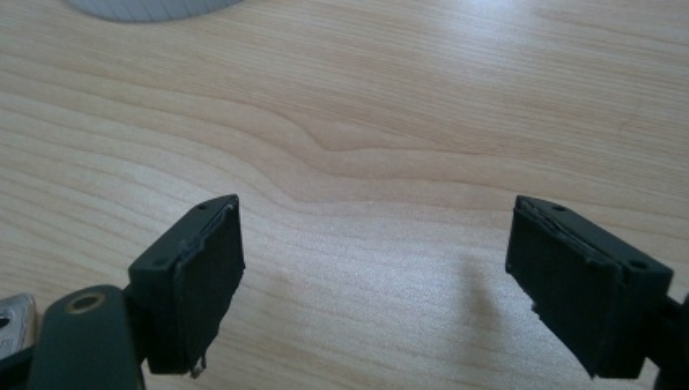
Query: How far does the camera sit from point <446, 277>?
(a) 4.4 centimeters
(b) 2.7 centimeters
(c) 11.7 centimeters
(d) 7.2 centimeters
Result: (c)
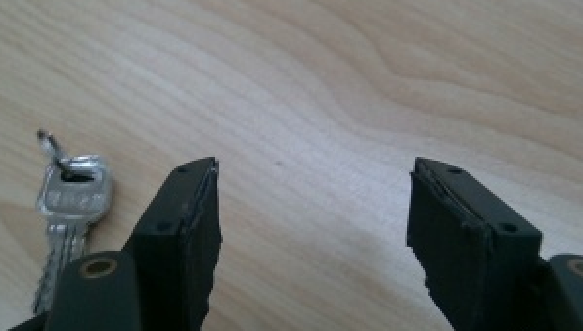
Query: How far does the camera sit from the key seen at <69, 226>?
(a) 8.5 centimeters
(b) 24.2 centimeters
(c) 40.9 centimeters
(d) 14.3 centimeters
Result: (d)
